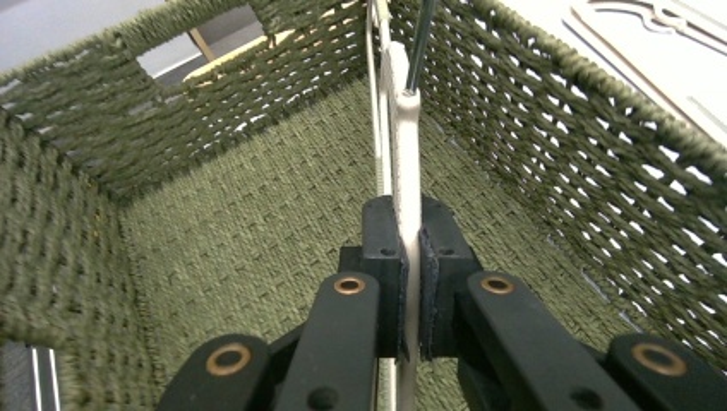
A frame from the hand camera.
the basket floor at (259, 240) depth estimate (centimeters) = 26
lens-to-point at (83, 21) distance (centimeters) = 105
camera depth of the point at (311, 77) (centimeters) = 31
greater camera distance (the point at (302, 175), the point at (671, 247)) = point at (302, 175)
depth reading for the point at (306, 386) (centimeters) = 5
3D distance between the basket floor at (259, 240) and the point at (302, 175) (centimeters) = 6
camera depth of the point at (306, 254) (centimeters) = 25
spatial distance the point at (83, 21) to the point at (306, 254) (centimeters) = 124
